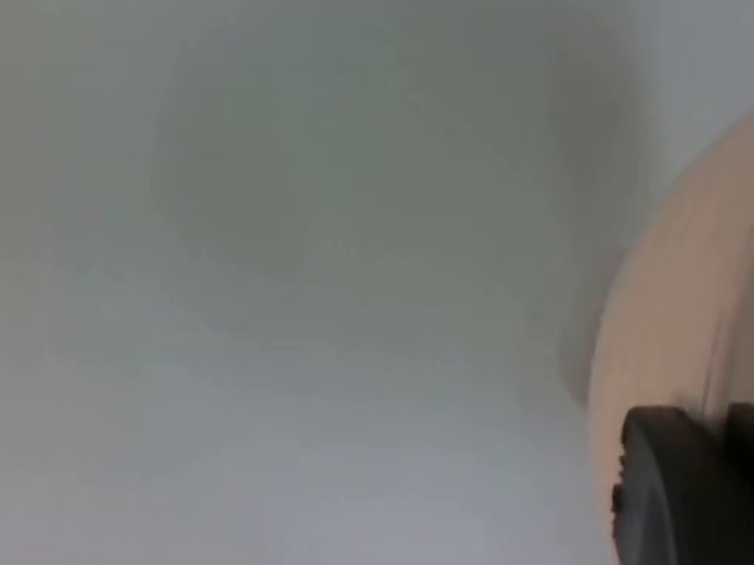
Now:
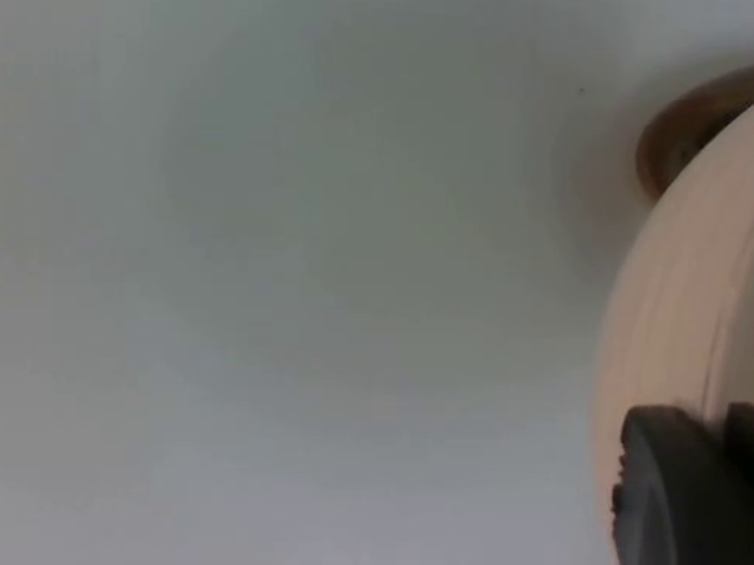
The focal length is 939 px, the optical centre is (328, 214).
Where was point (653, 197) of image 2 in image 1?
hidden
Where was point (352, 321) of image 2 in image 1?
out of view
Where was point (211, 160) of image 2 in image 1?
[149, 450]
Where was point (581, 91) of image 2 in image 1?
[529, 323]
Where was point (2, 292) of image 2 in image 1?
out of view
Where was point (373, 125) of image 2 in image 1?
[315, 389]
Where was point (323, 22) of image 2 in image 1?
[256, 291]
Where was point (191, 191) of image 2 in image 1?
[130, 485]
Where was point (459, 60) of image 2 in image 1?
[400, 310]
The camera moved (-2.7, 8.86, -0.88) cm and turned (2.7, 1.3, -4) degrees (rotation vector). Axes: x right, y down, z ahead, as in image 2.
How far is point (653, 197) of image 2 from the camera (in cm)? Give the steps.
Same point in image 1: hidden, so can't triangulate
Depth: about 29.5 cm
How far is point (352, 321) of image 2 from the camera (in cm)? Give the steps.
Same point in image 1: out of view, so can't triangulate
Depth: about 27.3 cm
